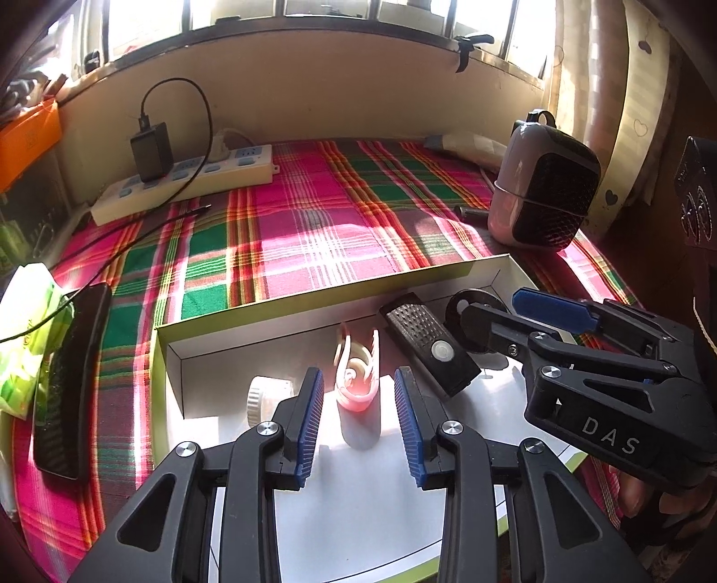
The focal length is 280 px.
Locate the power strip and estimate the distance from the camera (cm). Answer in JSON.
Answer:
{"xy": [217, 180], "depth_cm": 25.9}

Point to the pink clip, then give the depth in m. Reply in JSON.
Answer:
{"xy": [357, 376], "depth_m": 0.138}

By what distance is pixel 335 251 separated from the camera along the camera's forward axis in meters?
0.219

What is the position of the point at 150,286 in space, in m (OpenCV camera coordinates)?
(-0.170, -0.015, 0.179)

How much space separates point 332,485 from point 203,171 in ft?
1.069

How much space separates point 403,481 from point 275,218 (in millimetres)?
231

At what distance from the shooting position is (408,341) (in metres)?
0.149

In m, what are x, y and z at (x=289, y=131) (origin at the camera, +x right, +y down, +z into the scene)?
(-0.108, -0.274, 0.366)

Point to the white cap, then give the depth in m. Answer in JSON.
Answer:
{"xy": [265, 396], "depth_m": 0.115}

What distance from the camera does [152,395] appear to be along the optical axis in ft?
0.321

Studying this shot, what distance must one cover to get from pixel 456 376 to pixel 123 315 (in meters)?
0.239

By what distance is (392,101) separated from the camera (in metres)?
0.367

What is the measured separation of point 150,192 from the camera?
9.25 inches

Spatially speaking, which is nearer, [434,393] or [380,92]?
[434,393]

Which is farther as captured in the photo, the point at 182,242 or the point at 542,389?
the point at 182,242

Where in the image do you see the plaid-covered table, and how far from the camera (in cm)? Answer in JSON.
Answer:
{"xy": [313, 233], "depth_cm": 23.1}

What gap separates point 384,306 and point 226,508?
131mm

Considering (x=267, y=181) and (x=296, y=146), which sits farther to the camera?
(x=296, y=146)

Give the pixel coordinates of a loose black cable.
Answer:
[139,239]

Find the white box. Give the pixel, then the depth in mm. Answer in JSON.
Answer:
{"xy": [287, 309], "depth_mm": 148}

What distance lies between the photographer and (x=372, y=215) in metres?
0.259

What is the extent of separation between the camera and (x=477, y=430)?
139 mm

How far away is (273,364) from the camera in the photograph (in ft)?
0.502
